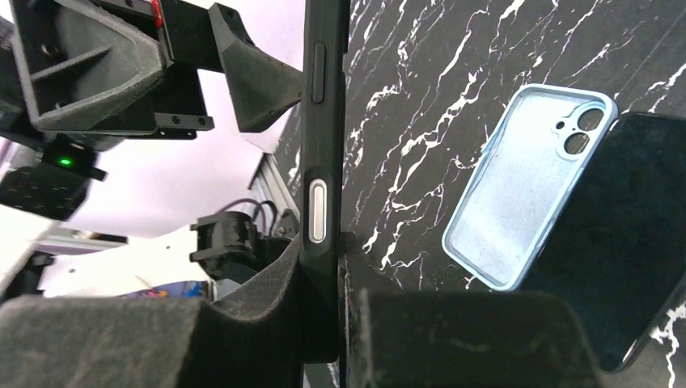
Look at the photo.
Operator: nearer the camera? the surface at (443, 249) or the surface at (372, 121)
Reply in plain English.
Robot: It's the surface at (443, 249).
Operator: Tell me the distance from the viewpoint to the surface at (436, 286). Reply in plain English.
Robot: Roughly 0.314 metres.
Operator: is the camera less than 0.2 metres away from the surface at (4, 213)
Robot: no
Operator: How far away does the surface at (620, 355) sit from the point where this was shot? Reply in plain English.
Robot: 0.194 metres or so.
